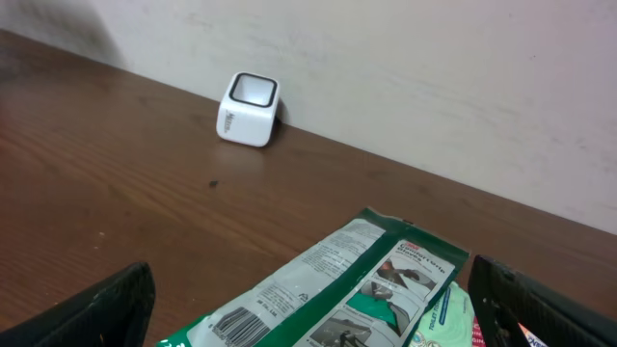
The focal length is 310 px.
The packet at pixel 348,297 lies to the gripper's right.
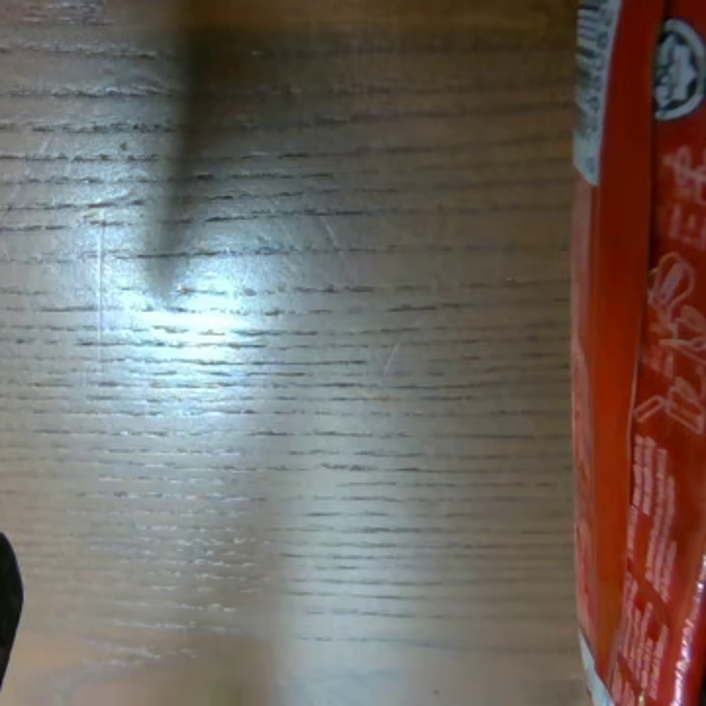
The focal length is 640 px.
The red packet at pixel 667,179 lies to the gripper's right.
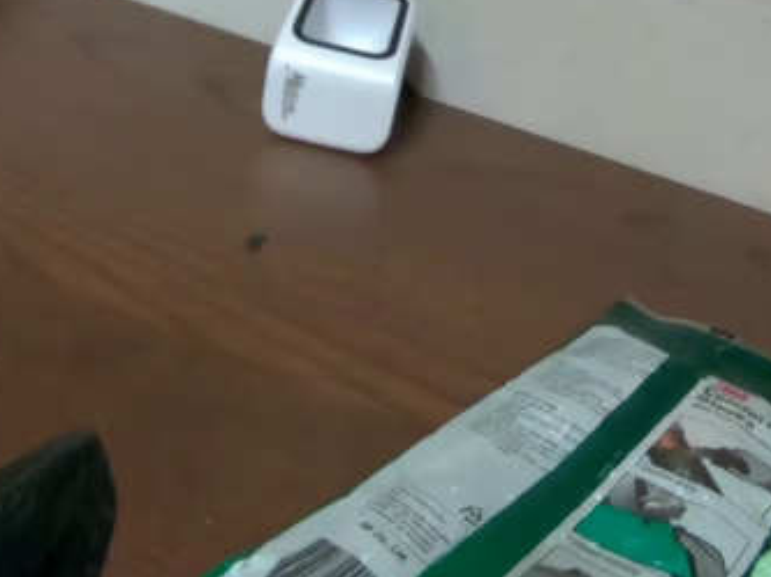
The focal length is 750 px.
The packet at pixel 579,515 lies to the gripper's right.
